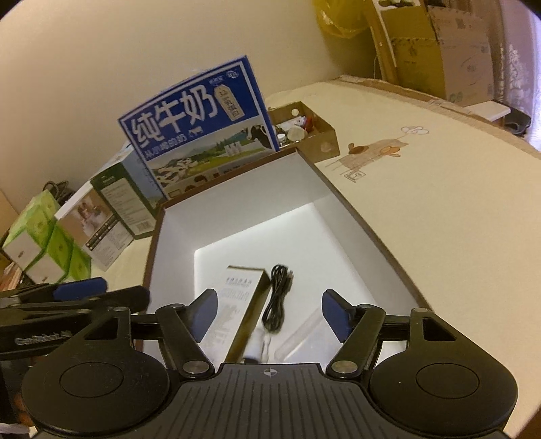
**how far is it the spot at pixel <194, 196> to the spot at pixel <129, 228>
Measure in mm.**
288 millimetres.

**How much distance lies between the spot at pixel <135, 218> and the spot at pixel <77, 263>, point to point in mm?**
216 millimetres.

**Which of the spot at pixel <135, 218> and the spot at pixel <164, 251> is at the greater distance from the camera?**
The spot at pixel <135, 218>.

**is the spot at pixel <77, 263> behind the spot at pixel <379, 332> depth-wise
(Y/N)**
Y.

